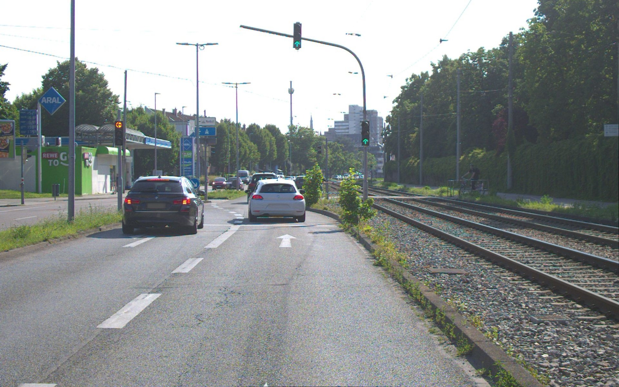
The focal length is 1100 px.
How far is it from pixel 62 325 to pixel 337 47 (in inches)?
1020

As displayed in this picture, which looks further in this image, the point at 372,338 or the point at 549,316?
the point at 549,316

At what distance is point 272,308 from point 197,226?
14.1m

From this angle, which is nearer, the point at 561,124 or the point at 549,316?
the point at 549,316

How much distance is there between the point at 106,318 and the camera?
12.2 m

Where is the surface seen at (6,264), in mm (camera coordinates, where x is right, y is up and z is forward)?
(-5211, -1288, 19113)

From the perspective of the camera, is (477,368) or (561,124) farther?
(561,124)

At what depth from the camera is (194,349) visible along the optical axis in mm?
10071

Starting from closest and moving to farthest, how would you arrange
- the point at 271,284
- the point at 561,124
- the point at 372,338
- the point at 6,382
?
the point at 6,382
the point at 372,338
the point at 271,284
the point at 561,124

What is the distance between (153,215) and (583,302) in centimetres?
1558

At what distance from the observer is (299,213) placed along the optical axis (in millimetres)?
34403

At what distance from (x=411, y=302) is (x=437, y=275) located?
2.95 metres

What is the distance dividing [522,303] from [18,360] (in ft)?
22.2

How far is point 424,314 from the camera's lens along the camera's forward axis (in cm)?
1273

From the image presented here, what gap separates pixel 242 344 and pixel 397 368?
5.74 ft

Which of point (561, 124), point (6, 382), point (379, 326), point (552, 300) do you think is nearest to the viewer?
point (6, 382)

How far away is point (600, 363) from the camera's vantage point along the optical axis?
9.02 metres

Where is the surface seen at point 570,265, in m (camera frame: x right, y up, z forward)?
(4.63, -1.33, 19.44)

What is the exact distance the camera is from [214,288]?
609 inches

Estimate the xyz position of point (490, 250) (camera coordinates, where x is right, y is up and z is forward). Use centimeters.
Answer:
(390, -130, 2359)

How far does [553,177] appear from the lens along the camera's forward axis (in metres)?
63.4

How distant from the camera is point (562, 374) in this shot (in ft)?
28.2

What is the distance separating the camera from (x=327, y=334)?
11080 millimetres
